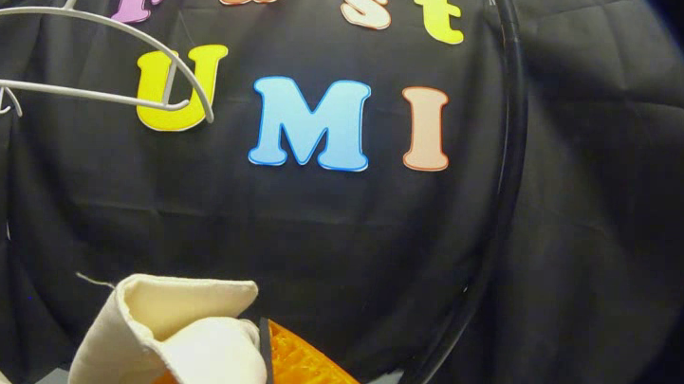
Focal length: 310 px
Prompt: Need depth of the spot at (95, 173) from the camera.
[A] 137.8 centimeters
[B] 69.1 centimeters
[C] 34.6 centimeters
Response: B

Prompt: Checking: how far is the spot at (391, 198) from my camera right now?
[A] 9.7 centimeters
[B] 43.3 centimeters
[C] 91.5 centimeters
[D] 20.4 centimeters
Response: C

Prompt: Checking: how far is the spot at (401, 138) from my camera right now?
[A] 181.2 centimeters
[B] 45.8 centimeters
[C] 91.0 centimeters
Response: C

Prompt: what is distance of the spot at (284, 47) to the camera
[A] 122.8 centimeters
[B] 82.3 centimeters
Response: B

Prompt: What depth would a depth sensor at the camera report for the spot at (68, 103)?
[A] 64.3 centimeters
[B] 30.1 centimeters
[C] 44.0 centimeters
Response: A

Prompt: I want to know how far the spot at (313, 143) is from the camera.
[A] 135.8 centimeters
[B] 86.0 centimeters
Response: B

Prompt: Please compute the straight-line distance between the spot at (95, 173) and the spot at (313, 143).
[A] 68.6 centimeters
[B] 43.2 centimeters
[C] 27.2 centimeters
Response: A

